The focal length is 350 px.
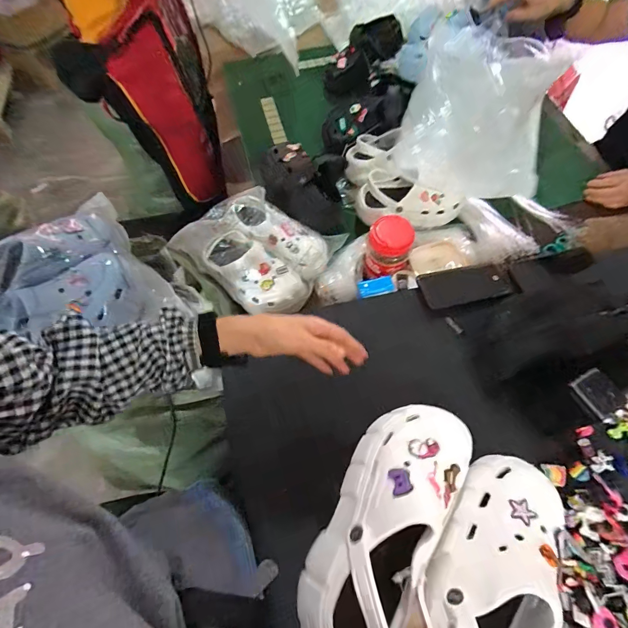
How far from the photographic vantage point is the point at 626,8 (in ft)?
2.740

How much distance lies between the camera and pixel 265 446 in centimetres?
67.5

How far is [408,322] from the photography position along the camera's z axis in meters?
0.639

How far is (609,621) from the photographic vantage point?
15.95 inches

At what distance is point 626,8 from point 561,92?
0.500m

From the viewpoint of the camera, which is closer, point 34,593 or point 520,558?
point 34,593

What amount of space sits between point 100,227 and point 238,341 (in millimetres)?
351

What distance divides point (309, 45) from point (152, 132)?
22.74 inches

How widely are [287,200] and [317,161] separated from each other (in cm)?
10.4

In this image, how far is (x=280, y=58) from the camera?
107.5cm

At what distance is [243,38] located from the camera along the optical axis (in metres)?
1.164

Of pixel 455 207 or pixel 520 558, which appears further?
pixel 455 207

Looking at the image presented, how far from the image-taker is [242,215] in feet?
2.465

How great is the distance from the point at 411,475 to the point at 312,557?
0.429 ft

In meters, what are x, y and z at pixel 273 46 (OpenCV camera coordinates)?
(-0.125, -0.813, 1.072)

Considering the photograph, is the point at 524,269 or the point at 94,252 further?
the point at 524,269

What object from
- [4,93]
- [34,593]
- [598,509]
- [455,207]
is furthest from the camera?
[4,93]

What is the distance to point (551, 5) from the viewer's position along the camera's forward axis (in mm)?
786

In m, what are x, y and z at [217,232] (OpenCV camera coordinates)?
(-0.204, -0.172, 0.743)

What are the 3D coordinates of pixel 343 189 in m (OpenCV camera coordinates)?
(0.073, -0.312, 0.883)

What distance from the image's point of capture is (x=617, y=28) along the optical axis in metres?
0.861

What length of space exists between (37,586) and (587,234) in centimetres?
104.7

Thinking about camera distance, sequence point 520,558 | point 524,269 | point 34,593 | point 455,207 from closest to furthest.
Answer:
point 34,593, point 520,558, point 524,269, point 455,207
